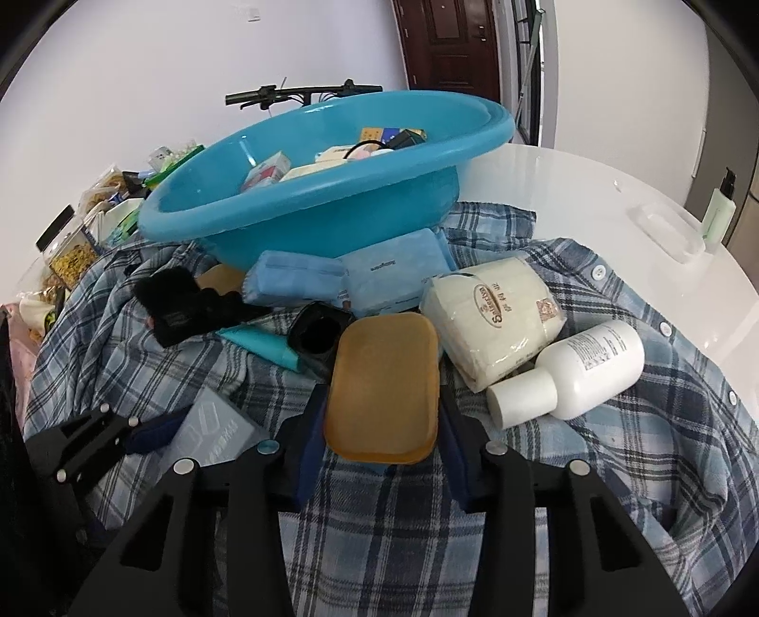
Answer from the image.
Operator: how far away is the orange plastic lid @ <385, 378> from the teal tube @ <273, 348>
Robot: approximately 95 mm
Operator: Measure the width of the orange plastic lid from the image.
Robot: approximately 41 mm
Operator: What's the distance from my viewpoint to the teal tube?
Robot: approximately 173 mm
